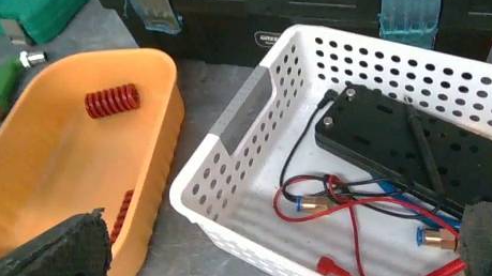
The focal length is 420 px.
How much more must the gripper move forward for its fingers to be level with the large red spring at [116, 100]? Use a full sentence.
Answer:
Looking down the gripper's axis, the fingertips are behind the large red spring at [116, 100] by 12.4 in.
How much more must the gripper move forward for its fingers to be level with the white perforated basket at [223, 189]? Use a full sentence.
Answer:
Looking down the gripper's axis, the fingertips are behind the white perforated basket by 7.7 in.
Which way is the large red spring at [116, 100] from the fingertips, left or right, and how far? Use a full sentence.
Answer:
Relative to the jaws, the side-to-side position of the large red spring at [116, 100] is 6.7 in left.
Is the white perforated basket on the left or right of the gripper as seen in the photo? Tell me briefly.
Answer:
The white perforated basket lies to the gripper's left.
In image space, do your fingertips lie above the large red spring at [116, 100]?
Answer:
No.
